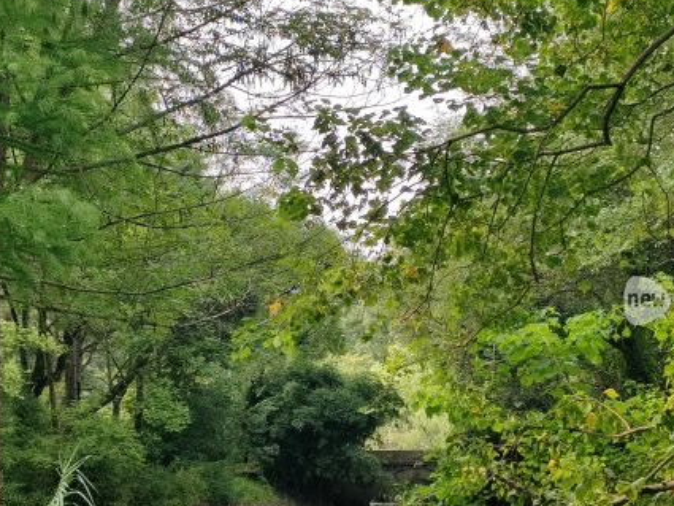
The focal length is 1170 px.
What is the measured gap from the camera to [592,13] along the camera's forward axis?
3.89 meters

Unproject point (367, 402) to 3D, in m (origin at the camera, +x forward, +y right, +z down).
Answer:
(23.80, 0.62, 3.06)

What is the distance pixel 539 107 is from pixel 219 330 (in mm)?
16414

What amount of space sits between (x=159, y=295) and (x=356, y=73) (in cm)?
299

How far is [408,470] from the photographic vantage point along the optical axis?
27.0 m

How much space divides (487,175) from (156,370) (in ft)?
59.6

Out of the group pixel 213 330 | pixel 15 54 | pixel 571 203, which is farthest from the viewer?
pixel 213 330

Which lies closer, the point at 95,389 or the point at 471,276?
the point at 471,276

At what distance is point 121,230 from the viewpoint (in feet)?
33.7

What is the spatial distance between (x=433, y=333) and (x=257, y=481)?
21260mm

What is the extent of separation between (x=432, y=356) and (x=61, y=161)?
464 centimetres

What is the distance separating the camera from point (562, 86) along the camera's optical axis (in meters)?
3.53

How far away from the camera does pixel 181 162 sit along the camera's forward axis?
11009mm

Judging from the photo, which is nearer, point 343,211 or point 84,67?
point 343,211

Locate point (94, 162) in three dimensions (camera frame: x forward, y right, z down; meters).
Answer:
(8.32, -1.72, -0.64)

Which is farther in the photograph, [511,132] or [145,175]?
[145,175]

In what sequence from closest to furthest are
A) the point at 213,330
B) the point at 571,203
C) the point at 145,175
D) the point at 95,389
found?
the point at 571,203 → the point at 145,175 → the point at 213,330 → the point at 95,389

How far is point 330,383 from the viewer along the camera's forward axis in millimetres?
24488

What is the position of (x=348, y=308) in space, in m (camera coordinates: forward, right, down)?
(3.38, 0.03, 0.16)

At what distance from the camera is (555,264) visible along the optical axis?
328 cm

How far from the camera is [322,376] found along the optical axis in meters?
24.4

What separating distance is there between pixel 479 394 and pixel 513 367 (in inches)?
8.9

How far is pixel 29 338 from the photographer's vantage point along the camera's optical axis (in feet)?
57.1
